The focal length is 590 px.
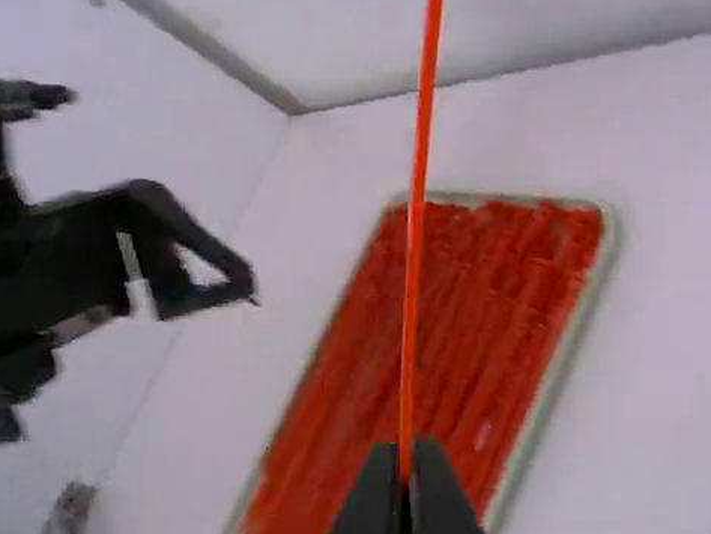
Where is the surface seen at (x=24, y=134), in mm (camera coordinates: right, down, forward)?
(-419, -169, 780)

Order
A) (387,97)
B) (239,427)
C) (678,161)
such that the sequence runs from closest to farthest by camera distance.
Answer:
(678,161), (239,427), (387,97)

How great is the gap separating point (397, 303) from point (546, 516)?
206 mm

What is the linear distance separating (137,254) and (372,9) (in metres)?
0.411

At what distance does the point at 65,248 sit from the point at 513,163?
13.12 inches

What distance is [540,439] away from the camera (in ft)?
1.100

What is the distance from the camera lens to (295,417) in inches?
20.94

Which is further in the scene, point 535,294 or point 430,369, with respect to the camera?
point 430,369

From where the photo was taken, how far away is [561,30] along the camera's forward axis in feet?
1.545

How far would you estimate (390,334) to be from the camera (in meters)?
0.465

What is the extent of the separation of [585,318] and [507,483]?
107mm

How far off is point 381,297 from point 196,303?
9.66 inches

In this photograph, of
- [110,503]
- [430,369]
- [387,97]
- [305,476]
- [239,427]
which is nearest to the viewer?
[430,369]

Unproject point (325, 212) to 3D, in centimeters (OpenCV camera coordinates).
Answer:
(-3.4, -6.4, 70.0)

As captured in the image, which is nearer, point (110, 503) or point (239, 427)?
point (239, 427)

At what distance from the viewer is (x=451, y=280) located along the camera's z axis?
0.434 metres

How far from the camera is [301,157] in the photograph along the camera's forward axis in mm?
843

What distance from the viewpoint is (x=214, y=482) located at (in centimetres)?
61.3

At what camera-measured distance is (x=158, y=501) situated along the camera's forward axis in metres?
0.697

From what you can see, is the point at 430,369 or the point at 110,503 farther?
the point at 110,503

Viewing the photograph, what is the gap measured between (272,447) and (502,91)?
0.385m

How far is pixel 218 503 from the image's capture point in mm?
589

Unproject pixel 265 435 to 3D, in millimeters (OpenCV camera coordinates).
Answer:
(-86, 162, 579)
